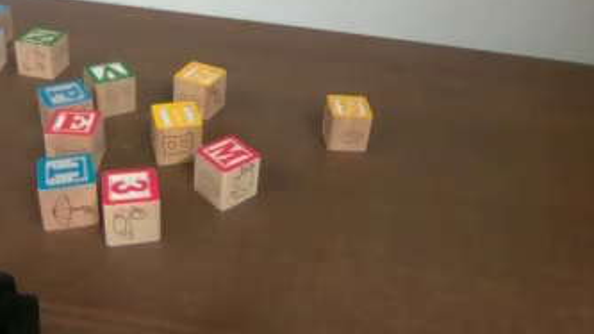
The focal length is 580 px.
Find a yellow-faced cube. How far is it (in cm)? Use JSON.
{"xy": [198, 81], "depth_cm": 43.6}
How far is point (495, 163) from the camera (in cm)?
44.6
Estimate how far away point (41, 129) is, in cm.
41.2
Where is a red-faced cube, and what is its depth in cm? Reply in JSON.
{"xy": [131, 195], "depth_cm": 32.0}
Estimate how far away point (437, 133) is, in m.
0.47
